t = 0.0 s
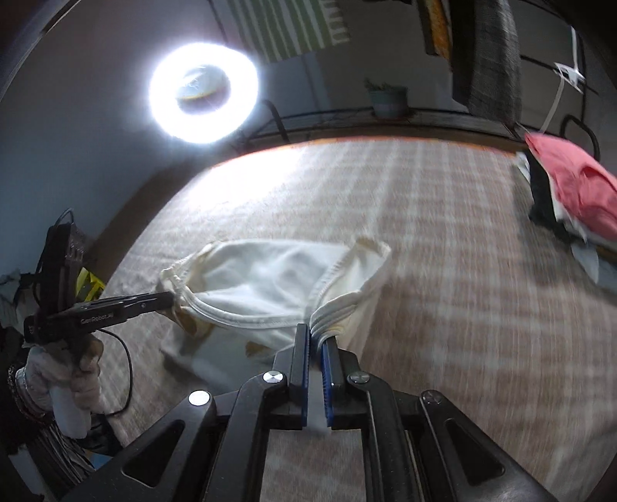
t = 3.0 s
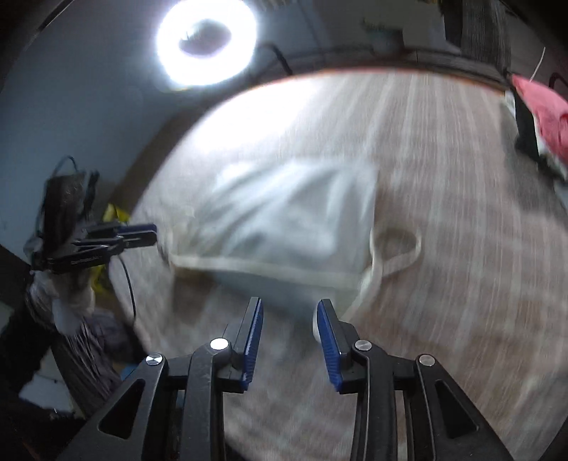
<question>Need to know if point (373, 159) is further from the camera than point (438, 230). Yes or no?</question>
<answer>yes</answer>
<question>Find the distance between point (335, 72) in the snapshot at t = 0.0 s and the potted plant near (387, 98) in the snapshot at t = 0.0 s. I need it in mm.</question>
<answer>The estimated distance from the potted plant near (387, 98) in the snapshot at t = 0.0 s to point (335, 72) in the snapshot at t = 0.0 s is 674 millimetres.</answer>
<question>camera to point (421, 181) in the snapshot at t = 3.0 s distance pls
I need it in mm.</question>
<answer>Measured from the camera, point (421, 181) in the snapshot at t = 3.0 s is 182 millimetres away.</answer>
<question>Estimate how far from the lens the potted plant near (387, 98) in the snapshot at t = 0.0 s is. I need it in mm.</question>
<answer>The camera sees the potted plant near (387, 98) in the snapshot at t = 0.0 s at a depth of 632 millimetres.</answer>
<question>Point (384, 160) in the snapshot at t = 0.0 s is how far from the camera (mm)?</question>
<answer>The image puts point (384, 160) in the snapshot at t = 0.0 s at a depth of 353 millimetres.</answer>
